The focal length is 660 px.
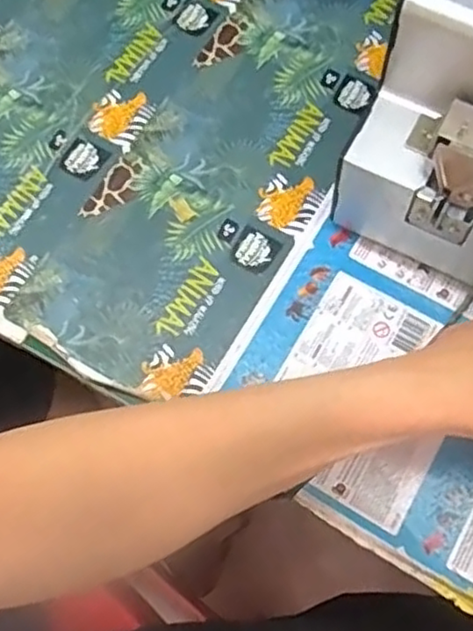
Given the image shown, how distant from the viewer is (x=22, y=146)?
0.49 metres

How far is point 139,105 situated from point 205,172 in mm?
75

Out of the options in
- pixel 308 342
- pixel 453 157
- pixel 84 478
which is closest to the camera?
pixel 84 478

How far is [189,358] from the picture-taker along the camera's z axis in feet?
1.39

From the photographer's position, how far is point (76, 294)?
44.8 cm

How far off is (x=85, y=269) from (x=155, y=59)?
0.583ft

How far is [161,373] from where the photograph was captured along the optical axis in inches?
16.62

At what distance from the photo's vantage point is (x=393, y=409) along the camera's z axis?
311mm

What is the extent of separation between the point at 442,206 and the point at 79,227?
0.24 metres

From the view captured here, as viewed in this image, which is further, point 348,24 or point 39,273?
point 348,24

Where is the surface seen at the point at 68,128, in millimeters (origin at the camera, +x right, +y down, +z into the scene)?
(-121, -135, 489)

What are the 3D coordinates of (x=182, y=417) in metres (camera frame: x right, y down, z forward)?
(-0.026, 0.050, 0.325)

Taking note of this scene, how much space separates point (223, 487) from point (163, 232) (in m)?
0.20

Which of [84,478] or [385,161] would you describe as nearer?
[84,478]

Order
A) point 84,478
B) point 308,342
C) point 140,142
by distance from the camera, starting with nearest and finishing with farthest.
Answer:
point 84,478 → point 308,342 → point 140,142

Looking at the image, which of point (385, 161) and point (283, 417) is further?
point (385, 161)

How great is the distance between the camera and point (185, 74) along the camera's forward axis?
503 millimetres

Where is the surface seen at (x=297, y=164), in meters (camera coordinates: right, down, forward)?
(0.044, -0.107, 0.472)

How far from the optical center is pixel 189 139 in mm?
482

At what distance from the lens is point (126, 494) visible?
31.7 centimetres

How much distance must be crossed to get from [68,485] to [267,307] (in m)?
0.18

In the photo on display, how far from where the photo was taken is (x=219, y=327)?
1.417 ft

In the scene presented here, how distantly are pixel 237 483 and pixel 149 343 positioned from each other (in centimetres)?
13.9
